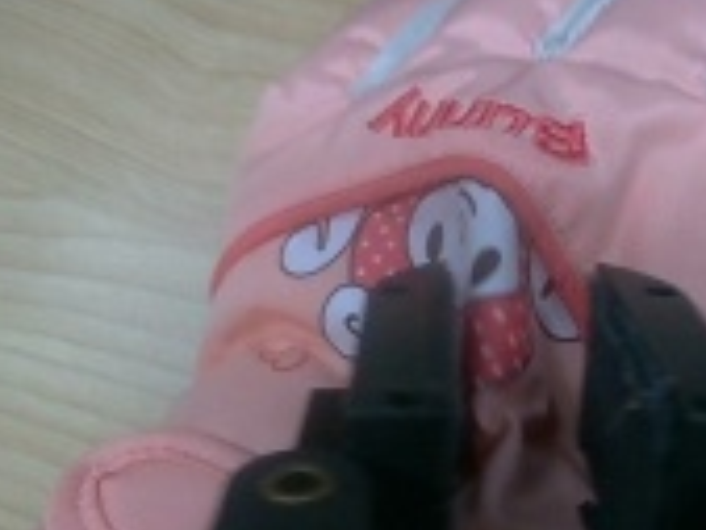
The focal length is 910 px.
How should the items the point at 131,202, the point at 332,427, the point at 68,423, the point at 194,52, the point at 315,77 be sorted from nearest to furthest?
1. the point at 332,427
2. the point at 315,77
3. the point at 68,423
4. the point at 131,202
5. the point at 194,52

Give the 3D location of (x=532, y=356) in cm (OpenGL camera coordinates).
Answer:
(2.1, -1.1, -10.6)

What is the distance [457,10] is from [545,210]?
5.6 centimetres

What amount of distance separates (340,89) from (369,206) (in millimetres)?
35

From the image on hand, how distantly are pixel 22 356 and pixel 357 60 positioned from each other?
99 mm

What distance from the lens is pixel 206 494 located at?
0.314 ft

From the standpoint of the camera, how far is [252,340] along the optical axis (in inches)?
4.79

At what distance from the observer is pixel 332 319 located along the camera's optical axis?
118 mm

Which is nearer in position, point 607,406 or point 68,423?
point 607,406

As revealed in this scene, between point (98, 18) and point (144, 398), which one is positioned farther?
point (98, 18)

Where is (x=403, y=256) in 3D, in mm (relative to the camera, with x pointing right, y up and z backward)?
(7, 1, -118)

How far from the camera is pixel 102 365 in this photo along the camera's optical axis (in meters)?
0.20

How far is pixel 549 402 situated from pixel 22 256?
0.479 ft

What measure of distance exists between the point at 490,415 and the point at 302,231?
1.64 inches

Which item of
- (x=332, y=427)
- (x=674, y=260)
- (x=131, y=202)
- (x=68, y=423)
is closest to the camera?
(x=332, y=427)

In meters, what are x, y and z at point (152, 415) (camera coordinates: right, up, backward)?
(-0.041, -0.031, -0.190)

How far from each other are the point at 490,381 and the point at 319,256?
3.4cm

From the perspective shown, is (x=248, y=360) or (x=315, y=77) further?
(x=315, y=77)

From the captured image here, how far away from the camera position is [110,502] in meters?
0.10

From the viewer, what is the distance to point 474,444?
98 mm

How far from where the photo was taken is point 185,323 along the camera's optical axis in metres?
0.20

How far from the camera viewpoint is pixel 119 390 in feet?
0.63

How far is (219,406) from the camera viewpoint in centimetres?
11.0
